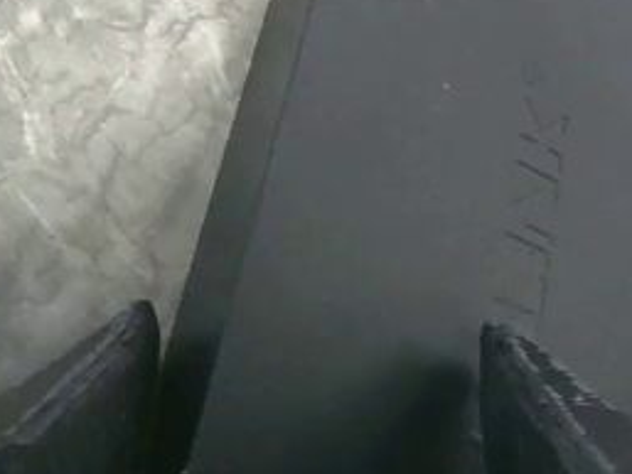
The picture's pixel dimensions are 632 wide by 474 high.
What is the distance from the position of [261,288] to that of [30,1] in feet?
0.21

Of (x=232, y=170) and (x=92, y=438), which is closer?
(x=92, y=438)

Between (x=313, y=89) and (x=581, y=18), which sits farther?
(x=581, y=18)

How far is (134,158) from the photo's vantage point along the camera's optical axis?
16.3 centimetres

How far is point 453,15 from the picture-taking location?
16.9cm

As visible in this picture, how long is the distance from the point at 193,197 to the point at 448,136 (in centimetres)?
4.5

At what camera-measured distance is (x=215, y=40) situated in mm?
176

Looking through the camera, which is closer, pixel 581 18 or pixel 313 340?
pixel 313 340

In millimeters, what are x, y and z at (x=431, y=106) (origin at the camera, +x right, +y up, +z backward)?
(20, 22, -161)

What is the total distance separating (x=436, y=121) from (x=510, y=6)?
32 millimetres

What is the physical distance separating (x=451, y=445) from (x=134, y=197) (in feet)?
0.21

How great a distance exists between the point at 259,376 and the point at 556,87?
0.271ft

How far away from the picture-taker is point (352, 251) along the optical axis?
146mm

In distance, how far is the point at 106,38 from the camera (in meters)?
0.17

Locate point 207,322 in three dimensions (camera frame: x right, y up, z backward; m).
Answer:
(-0.015, -0.012, -0.140)

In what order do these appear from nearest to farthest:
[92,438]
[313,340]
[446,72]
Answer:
[92,438], [313,340], [446,72]

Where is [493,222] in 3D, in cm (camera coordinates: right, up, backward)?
(3.0, 0.3, -16.1)

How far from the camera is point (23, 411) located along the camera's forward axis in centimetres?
10.4

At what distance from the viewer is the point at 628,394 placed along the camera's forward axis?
0.17m

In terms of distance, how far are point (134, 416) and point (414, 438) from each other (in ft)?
0.14

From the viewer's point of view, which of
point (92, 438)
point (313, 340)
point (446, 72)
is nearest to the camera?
point (92, 438)

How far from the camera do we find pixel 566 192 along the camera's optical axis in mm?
171

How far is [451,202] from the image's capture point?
0.16 metres
